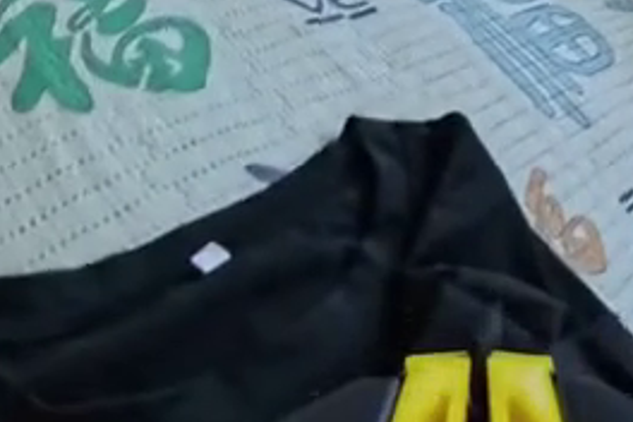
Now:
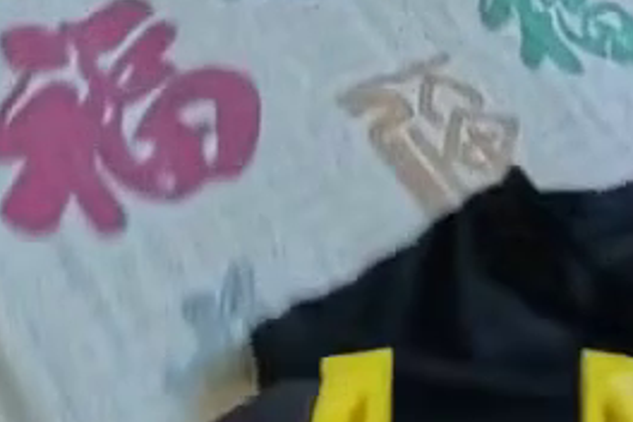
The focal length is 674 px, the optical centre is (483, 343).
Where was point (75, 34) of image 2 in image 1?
out of view
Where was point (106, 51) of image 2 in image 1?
out of view
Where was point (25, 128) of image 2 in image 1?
out of view
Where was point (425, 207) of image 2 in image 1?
out of view
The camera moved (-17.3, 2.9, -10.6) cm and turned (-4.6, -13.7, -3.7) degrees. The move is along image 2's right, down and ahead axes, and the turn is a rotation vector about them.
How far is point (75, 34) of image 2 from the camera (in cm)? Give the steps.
Match in image 1: out of view, so can't triangulate
Depth ~ 32.2 cm
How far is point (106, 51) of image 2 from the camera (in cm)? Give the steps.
Match in image 1: out of view, so can't triangulate
Depth ~ 32.5 cm
